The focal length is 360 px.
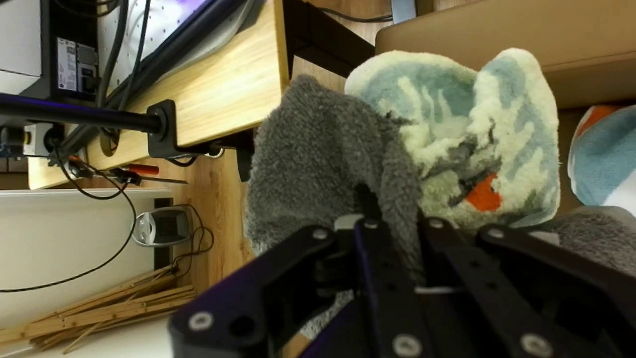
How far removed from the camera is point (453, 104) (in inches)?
6.96

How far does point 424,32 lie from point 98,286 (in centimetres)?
178.3

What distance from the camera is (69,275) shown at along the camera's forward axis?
1563 millimetres

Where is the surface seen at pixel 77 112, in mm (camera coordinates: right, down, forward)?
(-343, -95, 515)

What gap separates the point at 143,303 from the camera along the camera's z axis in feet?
5.60

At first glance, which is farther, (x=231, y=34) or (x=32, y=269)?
(x=32, y=269)

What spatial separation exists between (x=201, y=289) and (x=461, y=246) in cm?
193.8

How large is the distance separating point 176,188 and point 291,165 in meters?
1.99

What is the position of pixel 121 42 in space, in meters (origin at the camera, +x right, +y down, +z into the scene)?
(-0.345, -0.240, 0.633)

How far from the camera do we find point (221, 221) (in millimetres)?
1777

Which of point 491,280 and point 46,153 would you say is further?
point 46,153

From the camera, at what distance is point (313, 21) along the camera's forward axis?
656 millimetres

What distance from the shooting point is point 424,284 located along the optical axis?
0.12 meters

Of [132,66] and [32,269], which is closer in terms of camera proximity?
[132,66]

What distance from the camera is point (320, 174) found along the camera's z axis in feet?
0.51

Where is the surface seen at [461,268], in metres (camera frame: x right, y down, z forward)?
(0.038, 0.024, 0.099)

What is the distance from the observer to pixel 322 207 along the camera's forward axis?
0.515 feet

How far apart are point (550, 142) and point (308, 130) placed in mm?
108

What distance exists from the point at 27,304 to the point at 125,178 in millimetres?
1071

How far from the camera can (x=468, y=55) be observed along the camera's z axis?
1.436ft

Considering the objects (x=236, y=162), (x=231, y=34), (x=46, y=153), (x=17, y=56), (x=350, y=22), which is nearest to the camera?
(x=231, y=34)

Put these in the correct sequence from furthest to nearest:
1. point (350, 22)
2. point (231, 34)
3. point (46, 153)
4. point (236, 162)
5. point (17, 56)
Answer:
point (236, 162)
point (350, 22)
point (46, 153)
point (17, 56)
point (231, 34)
